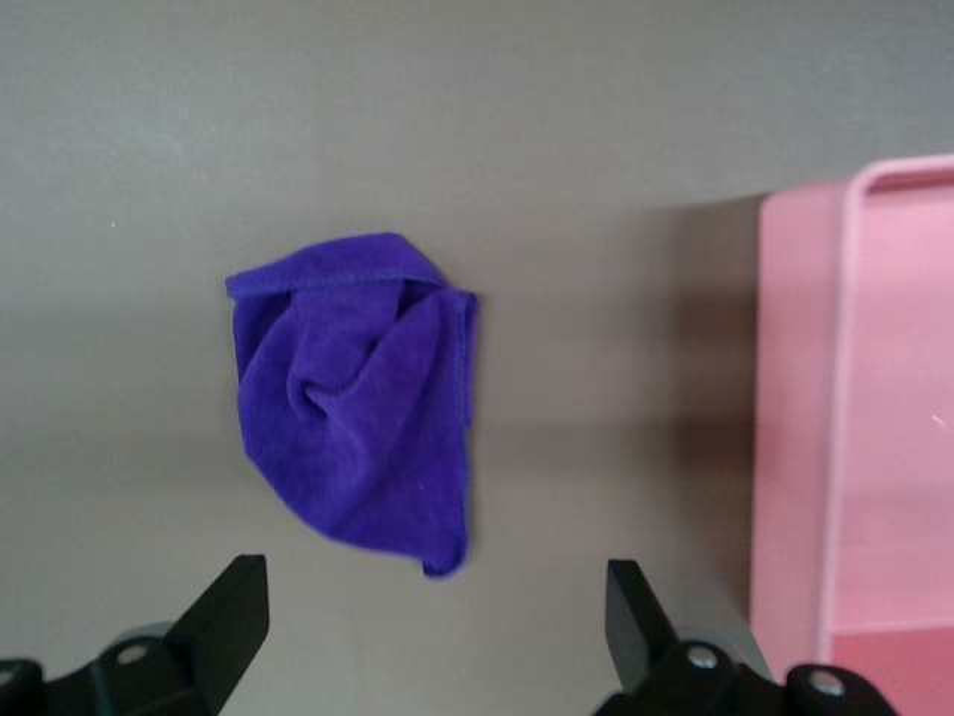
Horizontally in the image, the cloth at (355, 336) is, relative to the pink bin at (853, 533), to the left.
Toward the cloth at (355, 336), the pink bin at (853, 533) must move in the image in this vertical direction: up.
